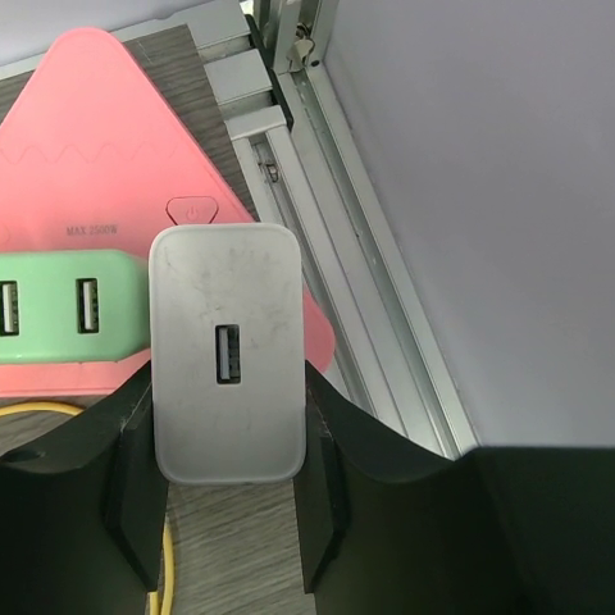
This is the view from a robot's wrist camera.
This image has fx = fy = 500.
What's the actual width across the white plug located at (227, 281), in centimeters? 3.1
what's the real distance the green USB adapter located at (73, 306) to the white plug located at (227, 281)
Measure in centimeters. 3.5
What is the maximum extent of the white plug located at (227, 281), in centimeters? 5.4
